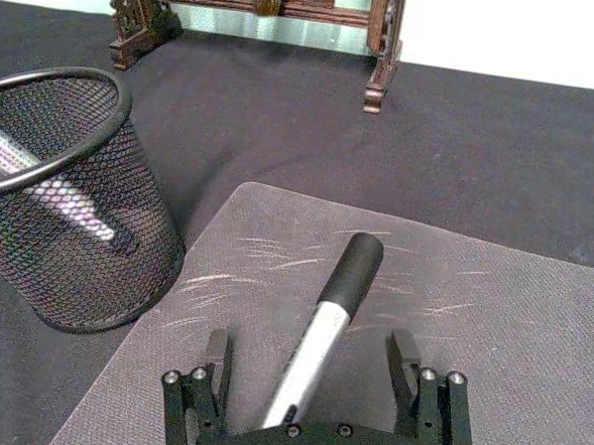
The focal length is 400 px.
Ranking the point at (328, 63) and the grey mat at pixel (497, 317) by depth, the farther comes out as the point at (328, 63).
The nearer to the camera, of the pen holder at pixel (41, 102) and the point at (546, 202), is the pen holder at pixel (41, 102).
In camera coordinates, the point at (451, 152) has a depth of 28 centimeters.
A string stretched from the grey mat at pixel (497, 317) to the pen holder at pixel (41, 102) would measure 24 centimeters.
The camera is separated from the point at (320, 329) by 18 centimeters.
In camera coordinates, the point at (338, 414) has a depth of 17 centimeters.
